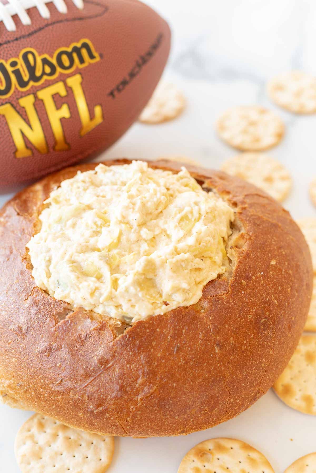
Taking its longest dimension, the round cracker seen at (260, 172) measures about 0.06 m.
